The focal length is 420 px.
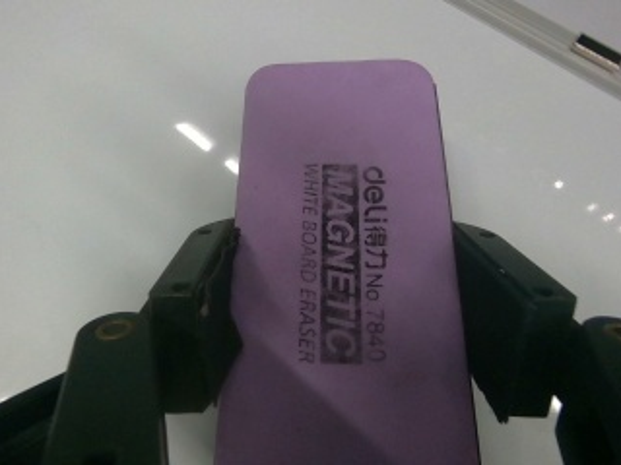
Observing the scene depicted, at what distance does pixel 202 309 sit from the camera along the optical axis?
0.226 feet

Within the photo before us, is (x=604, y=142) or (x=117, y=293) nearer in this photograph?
(x=117, y=293)

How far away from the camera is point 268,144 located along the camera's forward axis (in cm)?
9.3

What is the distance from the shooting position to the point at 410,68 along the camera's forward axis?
98mm

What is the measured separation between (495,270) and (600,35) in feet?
0.550

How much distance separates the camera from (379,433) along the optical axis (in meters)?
0.073

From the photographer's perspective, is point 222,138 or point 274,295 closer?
point 274,295

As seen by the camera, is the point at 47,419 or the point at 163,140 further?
the point at 163,140

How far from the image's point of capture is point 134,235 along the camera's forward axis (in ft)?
0.406

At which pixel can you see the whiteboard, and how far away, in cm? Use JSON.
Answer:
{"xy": [33, 146], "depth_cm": 13.1}

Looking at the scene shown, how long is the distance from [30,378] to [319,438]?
3.25 inches

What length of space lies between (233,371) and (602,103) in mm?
162

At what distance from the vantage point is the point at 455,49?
16.0 centimetres

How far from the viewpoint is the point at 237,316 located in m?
0.082

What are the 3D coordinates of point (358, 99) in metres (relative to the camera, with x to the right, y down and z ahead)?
(0.011, -0.030, 0.095)

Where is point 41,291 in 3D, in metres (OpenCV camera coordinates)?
(-0.076, 0.017, 0.116)

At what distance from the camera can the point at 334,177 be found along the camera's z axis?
89 millimetres

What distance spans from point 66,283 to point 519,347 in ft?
0.373
